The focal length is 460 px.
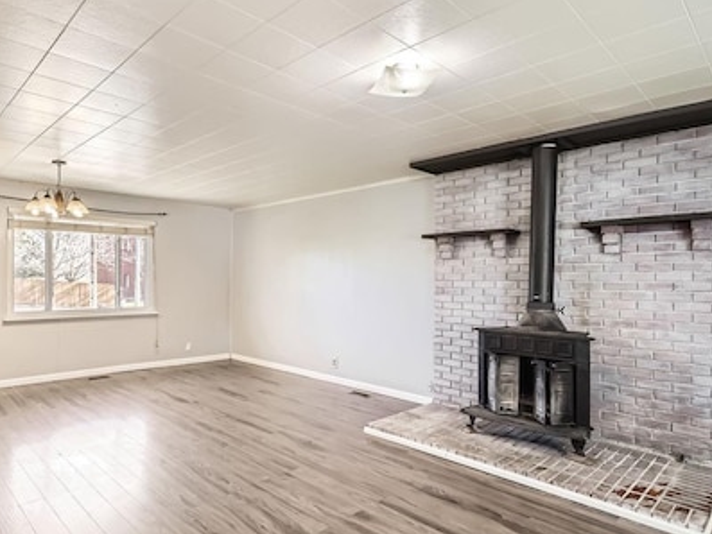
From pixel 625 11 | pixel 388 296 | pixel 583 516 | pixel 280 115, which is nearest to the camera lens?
pixel 625 11

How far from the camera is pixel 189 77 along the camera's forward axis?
284 centimetres

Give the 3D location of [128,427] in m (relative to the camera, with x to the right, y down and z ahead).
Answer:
(-2.17, 1.52, 4.08)

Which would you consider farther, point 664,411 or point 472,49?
point 664,411

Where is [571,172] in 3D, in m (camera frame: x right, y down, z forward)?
(1.88, -0.83, 4.46)

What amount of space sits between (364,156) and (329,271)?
7.02 feet

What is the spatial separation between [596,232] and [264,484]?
3.46m

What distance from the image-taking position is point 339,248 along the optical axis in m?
6.40

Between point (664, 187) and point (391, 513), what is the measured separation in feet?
10.8

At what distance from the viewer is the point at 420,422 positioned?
177 inches

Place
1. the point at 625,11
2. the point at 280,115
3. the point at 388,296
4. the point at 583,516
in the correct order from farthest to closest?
the point at 388,296, the point at 280,115, the point at 583,516, the point at 625,11

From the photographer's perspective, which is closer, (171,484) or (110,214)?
(171,484)

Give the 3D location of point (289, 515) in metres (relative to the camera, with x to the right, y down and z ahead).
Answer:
(-0.41, 1.50, 2.69)

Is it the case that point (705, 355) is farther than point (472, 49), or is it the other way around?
point (705, 355)

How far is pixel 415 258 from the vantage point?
18.3 ft

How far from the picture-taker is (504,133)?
4234 millimetres

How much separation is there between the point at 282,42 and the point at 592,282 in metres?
3.33

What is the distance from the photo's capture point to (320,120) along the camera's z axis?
370cm

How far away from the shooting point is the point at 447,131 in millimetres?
4117

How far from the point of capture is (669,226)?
4020 millimetres

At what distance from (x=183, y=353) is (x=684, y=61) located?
22.6ft

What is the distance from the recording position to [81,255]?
20.3ft

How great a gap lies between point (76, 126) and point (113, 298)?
360 centimetres
